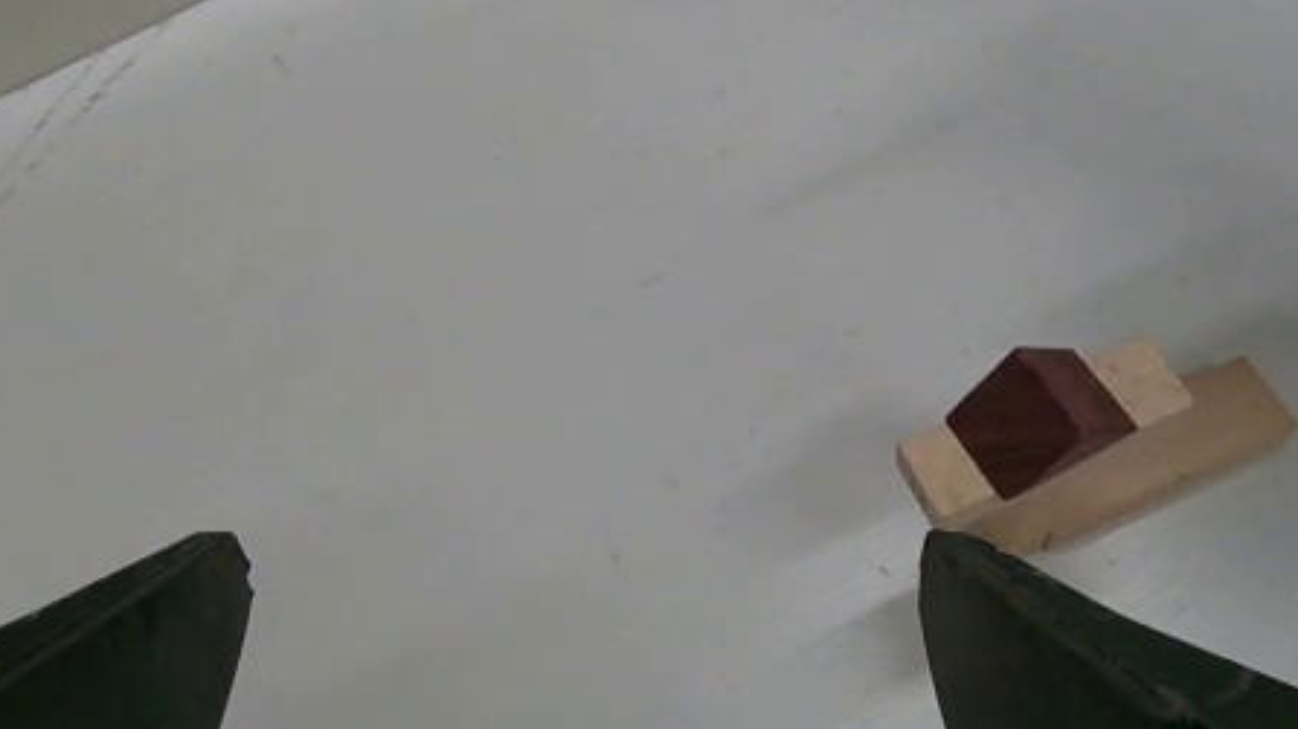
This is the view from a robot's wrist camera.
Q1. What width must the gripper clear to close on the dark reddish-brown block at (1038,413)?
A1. around 1.5 in

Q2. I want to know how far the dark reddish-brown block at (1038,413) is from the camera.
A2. around 11.4 in

